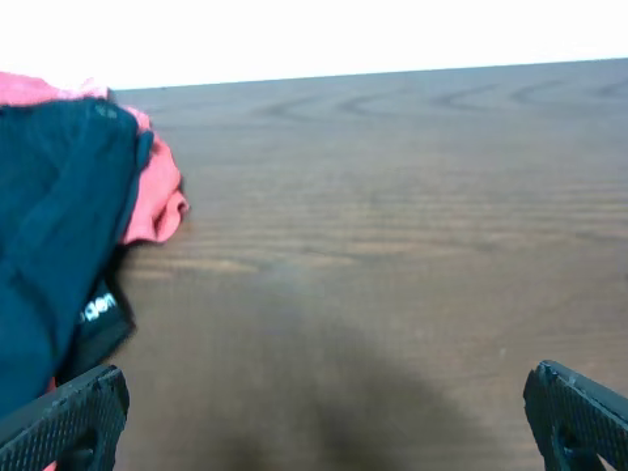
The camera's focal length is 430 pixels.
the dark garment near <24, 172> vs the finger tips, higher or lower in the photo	Higher.
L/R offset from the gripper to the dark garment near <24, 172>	Left 217 mm.
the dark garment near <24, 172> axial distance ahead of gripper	219 mm.
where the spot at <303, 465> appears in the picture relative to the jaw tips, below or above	Below.
